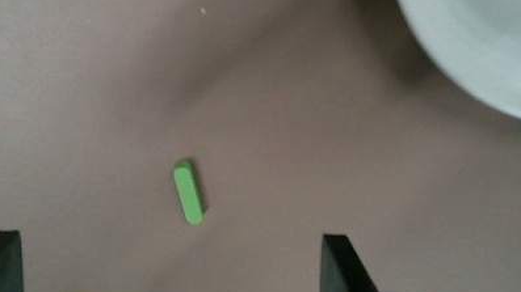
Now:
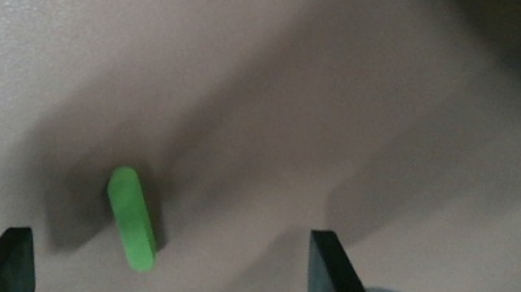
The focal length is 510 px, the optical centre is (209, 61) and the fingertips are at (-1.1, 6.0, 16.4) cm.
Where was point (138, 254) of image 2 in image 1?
[192, 213]
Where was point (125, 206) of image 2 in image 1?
[184, 183]
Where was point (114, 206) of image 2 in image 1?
[178, 183]
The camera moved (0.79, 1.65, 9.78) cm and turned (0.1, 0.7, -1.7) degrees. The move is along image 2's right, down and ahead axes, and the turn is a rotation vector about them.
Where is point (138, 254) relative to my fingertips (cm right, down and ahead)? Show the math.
Same point in image 1: (192, 213)
Lens distortion: small
With the camera's turn undone = (192, 213) rotated by (-0.1, -0.7, 1.7) degrees = (181, 213)
Parallax in x = 181 - 138 = 43 px
Pixels from centre = 181 - 209 = -28 px
Depth = (focal length × move right - pixels from centre × move ahead) / parallax = (510 × 0.79 - (-28) × 9.78) / 43 = (402.9 - (-273.84)) / 43 = 676.74 / 43 = 15.7 cm
Right of the camera = (x - centre x) × depth / focal length = (138 - 209) × 15.7 / 510 = -2.2 cm
Down from the camera = (y - centre y) × depth / focal length = (254 - 61) × 15.7 / 510 = 5.9 cm
Offset = (right, down, depth) - fingertips = (-2.2, 5.9, 15.7) - (-1.1, 6.0, 16.4) = (-1.1, -0.1, -0.7) cm
Between the fingers? yes
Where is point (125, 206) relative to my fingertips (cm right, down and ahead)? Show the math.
Same point in image 1: (184, 183)
Lens distortion: small
With the camera's turn undone = (184, 183) rotated by (-0.1, -0.7, 1.7) degrees = (174, 183)
Parallax in x = 174 - 125 = 49 px
Pixels from centre = 174 - 209 = -35 px
Depth = (focal length × move right - pixels from centre × move ahead) / parallax = (510 × 0.79 - (-35) × 9.78) / 49 = (402.9 - (-342.3)) / 49 = 745.2 / 49 = 15.2 cm
Right of the camera = (x - centre x) × depth / focal length = (125 - 209) × 15.2 / 510 = -2.5 cm
Down from the camera = (y - centre y) × depth / focal length = (206 - 61) × 15.2 / 510 = 4.3 cm
Offset = (right, down, depth) - fingertips = (-2.5, 4.3, 15.2) - (-1.1, 6.0, 16.4) = (-1.4, -1.7, -1.2) cm
Between the fingers? maybe
